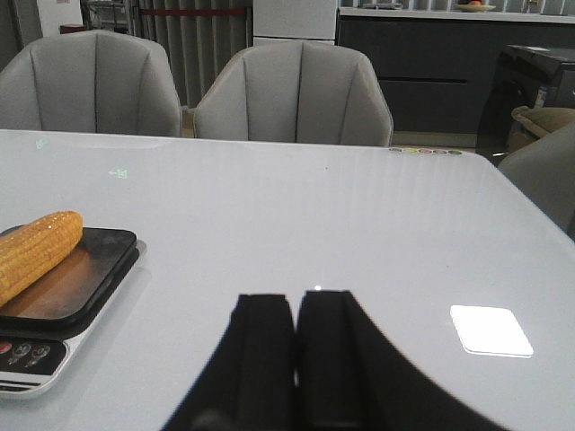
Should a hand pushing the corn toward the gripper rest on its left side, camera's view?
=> yes
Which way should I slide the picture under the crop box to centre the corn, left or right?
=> right
